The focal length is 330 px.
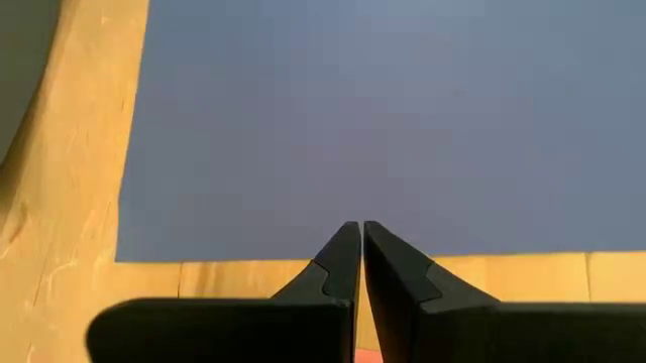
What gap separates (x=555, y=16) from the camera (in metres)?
0.177

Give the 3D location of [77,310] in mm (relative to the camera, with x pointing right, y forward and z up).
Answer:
(-109, 142, -55)

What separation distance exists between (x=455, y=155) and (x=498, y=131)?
0.026m

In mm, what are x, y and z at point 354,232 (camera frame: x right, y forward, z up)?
(9, 98, -14)

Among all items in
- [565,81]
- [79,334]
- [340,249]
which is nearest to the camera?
[340,249]

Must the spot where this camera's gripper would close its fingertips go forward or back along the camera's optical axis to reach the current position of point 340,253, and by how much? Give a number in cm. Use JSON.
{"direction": "back", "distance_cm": 2.8}

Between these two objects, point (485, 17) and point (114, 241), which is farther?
point (485, 17)

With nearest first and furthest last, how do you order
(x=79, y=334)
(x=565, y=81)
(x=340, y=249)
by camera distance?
(x=340, y=249), (x=79, y=334), (x=565, y=81)

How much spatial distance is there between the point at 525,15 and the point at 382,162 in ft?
0.387

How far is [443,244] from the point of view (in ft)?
0.484

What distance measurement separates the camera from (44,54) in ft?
0.567

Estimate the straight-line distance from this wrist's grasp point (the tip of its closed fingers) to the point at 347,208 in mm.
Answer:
43

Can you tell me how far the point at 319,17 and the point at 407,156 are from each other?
0.299 ft

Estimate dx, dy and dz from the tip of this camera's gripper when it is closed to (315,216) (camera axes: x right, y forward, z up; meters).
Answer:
(-0.015, 0.041, 0.005)

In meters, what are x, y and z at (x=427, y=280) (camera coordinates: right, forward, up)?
(0.021, 0.068, -0.020)

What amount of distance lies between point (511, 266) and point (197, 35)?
0.639ft

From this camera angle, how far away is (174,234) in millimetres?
149

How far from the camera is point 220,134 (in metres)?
0.161

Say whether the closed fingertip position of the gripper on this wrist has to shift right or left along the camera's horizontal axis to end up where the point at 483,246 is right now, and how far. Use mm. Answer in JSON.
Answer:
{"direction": "right", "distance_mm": 61}

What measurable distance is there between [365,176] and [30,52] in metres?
0.190

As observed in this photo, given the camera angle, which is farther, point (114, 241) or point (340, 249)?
point (114, 241)

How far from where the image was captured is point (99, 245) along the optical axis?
14.8cm

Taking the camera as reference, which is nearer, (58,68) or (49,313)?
(49,313)

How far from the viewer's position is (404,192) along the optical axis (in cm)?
15.4

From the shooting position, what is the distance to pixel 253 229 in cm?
15.0

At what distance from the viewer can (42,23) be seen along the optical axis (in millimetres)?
178

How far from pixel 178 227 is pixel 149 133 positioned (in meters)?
0.051
